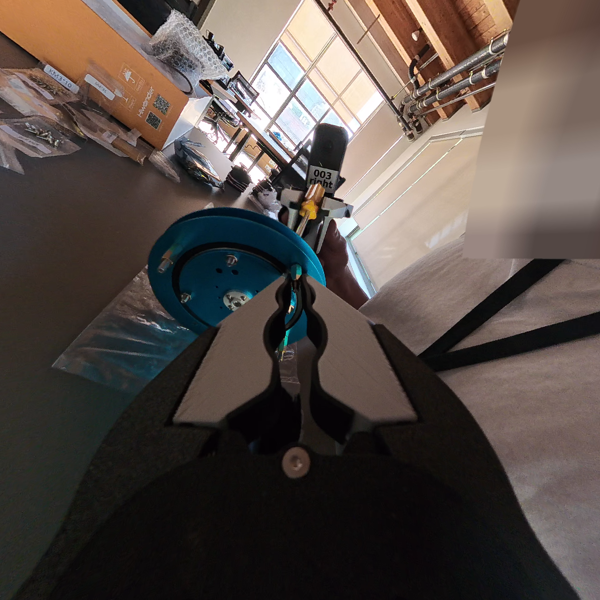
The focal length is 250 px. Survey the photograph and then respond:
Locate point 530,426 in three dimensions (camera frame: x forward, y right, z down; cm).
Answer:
(15.1, 13.8, 7.6)

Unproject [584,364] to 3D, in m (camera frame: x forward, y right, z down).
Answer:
(0.151, 0.170, 0.039)

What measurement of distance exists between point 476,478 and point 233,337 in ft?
0.244

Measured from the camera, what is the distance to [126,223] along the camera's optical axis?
22.9cm

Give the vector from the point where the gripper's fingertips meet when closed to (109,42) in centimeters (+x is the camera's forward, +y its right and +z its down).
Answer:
(14.9, -22.8, -29.3)

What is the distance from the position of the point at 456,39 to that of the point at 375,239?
289.4 centimetres

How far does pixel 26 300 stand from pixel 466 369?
0.979ft

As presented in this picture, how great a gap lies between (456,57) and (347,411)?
5437mm

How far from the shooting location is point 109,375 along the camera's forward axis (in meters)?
0.141

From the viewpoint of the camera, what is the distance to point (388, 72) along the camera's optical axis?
16.311 ft

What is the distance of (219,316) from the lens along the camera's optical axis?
0.180m

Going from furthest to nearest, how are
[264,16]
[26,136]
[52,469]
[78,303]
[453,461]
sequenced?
[264,16]
[26,136]
[78,303]
[52,469]
[453,461]

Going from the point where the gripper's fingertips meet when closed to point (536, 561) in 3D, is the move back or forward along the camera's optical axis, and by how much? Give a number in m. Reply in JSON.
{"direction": "back", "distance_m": 0.110}

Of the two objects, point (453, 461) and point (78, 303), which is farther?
point (78, 303)

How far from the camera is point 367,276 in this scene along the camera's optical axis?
138.51 inches

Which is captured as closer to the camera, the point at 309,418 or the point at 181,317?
the point at 181,317

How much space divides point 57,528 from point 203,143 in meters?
0.694

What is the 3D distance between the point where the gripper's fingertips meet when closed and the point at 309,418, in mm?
153

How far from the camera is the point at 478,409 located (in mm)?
180

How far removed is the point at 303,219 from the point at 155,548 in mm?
201

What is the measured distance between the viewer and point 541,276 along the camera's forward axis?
0.668 feet

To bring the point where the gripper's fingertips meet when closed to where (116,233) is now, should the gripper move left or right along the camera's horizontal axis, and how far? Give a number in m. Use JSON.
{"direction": "left", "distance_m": 0.155}

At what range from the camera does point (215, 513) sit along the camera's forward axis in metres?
0.045

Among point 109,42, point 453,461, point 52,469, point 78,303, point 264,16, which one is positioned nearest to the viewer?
point 453,461

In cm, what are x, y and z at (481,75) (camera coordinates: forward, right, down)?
(296.4, 213.2, -264.0)

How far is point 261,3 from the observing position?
4491 millimetres

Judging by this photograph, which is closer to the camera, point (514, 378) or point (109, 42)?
point (514, 378)
